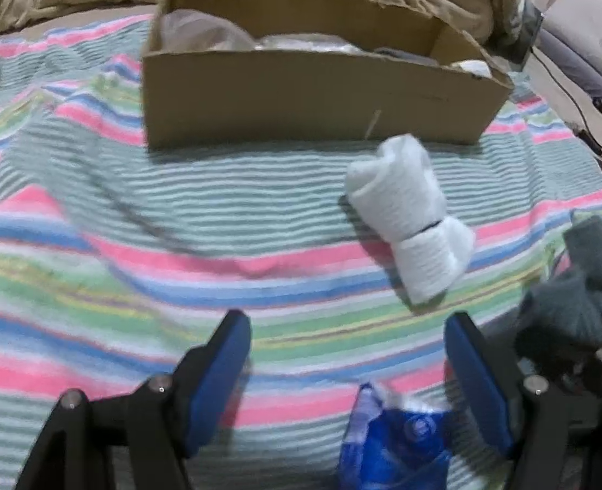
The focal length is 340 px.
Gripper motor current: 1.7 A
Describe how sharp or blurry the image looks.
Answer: Slightly soft and blurry
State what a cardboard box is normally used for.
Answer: Storing or carrying items
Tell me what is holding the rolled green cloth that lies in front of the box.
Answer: The rolled cloth in front of the box is white, not green, and a dark band is around it.
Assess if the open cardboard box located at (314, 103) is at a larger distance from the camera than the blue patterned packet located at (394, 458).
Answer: yes
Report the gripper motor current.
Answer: 1.7 A
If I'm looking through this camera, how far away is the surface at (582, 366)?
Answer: 10.4cm
